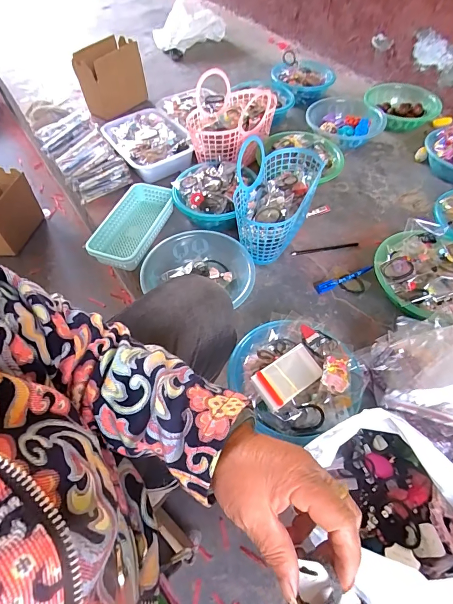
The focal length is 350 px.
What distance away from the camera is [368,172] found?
1.078m

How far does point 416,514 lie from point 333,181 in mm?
834

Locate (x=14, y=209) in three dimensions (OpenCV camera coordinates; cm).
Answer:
(-72.1, -31.6, 118.8)

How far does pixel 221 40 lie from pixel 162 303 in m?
1.677

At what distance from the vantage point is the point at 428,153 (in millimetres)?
1045

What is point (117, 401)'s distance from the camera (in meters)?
0.289

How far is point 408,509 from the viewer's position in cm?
52.5

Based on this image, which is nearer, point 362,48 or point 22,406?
point 22,406

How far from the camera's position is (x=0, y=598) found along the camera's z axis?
4.00 inches

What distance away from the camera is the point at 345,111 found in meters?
1.180

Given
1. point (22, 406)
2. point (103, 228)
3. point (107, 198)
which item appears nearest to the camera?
point (22, 406)

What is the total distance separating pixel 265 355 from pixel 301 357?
6.2cm

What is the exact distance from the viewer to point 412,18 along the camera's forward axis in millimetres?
1208

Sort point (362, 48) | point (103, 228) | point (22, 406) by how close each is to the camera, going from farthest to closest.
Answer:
point (362, 48)
point (103, 228)
point (22, 406)

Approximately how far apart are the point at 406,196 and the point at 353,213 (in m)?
0.173

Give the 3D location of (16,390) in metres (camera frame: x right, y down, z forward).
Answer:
(-0.122, 0.052, 0.202)

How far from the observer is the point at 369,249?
87.4 centimetres

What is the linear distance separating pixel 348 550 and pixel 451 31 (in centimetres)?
150.5

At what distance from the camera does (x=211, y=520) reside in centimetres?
71.0

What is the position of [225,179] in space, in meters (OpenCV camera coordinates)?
(-0.004, -0.311, 0.892)

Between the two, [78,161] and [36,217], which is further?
[36,217]

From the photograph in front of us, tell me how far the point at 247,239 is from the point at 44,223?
84.9cm

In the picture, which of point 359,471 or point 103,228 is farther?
point 103,228
